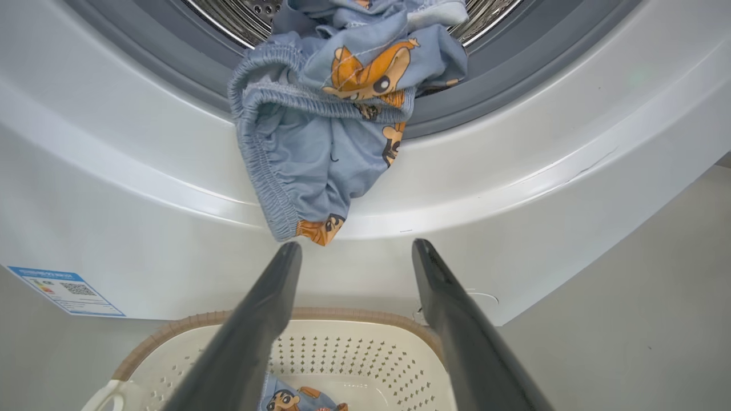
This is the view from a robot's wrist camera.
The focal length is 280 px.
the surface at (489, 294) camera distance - 34 cm
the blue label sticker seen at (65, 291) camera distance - 27 cm
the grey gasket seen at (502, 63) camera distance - 16 cm
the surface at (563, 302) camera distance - 48 cm
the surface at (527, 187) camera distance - 21 cm
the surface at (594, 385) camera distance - 40 cm
